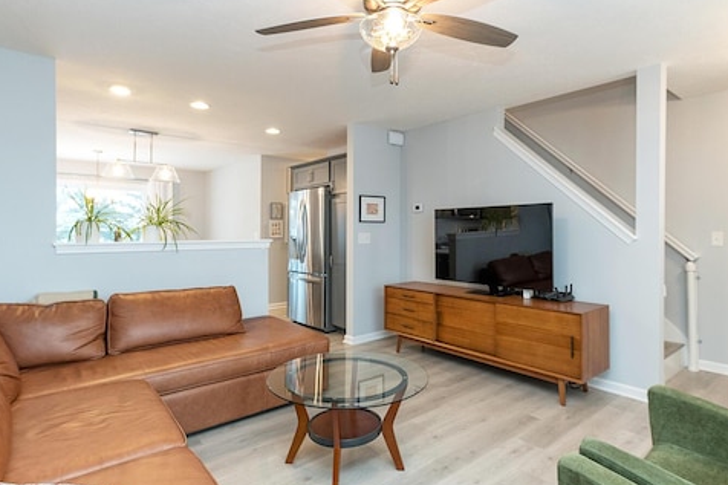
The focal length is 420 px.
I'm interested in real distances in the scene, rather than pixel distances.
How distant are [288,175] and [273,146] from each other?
38.4 inches

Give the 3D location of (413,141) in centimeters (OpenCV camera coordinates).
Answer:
(57, -115, 501)

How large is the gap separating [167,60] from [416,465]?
10.1 ft

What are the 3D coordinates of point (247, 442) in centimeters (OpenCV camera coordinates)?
(-68, 117, 239)

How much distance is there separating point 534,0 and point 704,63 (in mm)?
1709

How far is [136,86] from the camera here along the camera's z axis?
3608 millimetres

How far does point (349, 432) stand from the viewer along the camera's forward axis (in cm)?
205

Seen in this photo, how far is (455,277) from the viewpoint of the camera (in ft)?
13.5

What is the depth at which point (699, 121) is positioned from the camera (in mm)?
3795

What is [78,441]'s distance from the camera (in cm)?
154

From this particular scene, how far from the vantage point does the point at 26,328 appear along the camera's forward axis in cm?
240

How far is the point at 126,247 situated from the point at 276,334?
1.32 meters

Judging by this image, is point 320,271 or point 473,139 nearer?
point 473,139

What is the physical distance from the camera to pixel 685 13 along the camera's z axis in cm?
242

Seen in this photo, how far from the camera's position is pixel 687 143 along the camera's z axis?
12.7 feet

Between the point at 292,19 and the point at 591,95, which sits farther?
the point at 591,95

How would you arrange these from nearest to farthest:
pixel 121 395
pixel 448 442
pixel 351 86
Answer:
1. pixel 121 395
2. pixel 448 442
3. pixel 351 86

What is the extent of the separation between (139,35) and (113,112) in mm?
2054

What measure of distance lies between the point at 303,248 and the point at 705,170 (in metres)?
4.19

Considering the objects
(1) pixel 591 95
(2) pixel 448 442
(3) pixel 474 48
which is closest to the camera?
(2) pixel 448 442

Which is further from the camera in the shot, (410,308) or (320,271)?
(320,271)

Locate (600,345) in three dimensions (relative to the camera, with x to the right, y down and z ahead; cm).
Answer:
(175, 77, 312)

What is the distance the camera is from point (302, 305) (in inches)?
220
